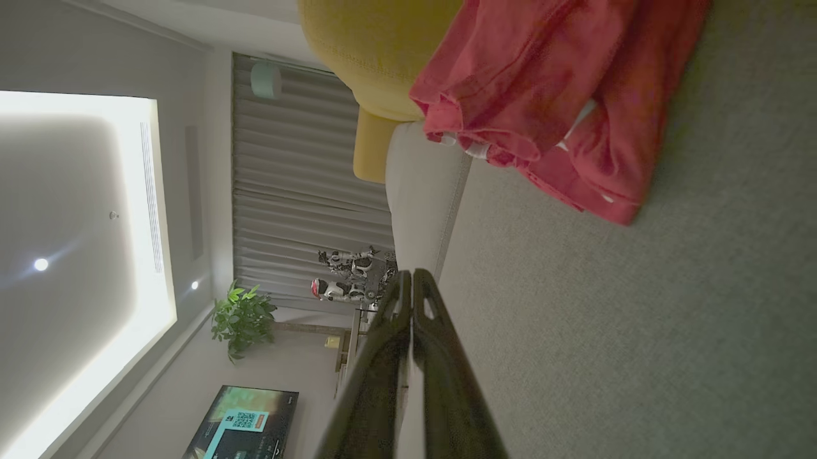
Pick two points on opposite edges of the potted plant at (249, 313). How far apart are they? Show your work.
Physical size: about 71.9 cm
Opposite edges: (217, 339), (269, 298)
Size in pixels = sqrt((269 - 217)^2 + (339 - 298)^2) = 66 px
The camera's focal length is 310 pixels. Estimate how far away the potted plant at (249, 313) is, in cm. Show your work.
Distance = focal length * physical size / size in pixels = 310 * 71.9 / 66 = 337.7 cm
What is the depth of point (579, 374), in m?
0.177
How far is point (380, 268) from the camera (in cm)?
373.7
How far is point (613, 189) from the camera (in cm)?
14.1
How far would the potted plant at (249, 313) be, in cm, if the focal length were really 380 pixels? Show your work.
Distance = focal length * physical size / size in pixels = 380 * 71.9 / 66 = 414.0 cm
